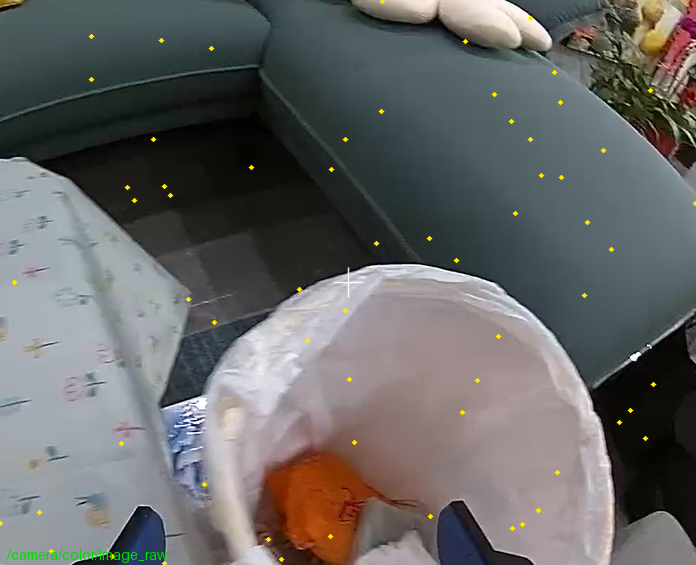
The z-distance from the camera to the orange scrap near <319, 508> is 38.6 centimeters.
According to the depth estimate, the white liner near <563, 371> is 31.2 centimeters from the camera.
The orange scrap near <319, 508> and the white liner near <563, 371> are 22.8 centimeters apart.
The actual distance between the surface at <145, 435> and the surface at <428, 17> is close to 86.3 centimeters.
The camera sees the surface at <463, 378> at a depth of 36.8 centimeters.
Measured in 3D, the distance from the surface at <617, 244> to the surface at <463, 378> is 37.1 centimeters.
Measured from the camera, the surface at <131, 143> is 108.5 centimeters away.
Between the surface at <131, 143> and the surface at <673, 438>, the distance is 132.5 centimeters.
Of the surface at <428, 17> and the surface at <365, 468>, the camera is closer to the surface at <365, 468>.
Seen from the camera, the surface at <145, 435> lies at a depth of 23.8 centimeters.
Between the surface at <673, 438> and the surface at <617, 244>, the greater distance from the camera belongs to the surface at <673, 438>.
